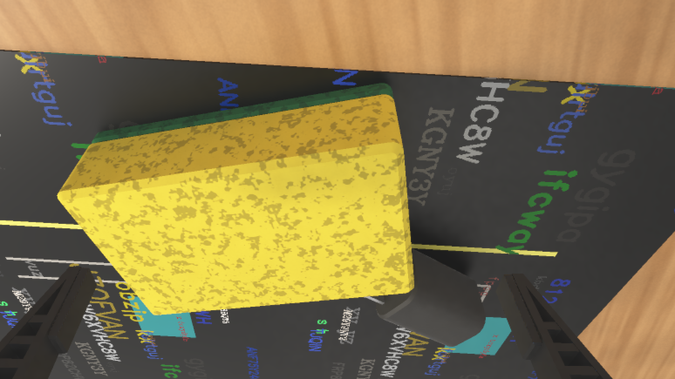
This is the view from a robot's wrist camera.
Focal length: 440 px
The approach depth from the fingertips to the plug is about 4 centimeters.
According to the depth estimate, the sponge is 13 centimeters from the camera.
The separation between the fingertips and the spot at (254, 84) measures 7 centimeters.
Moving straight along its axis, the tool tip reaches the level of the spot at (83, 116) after 6 centimeters.
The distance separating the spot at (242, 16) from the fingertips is 8 centimeters.
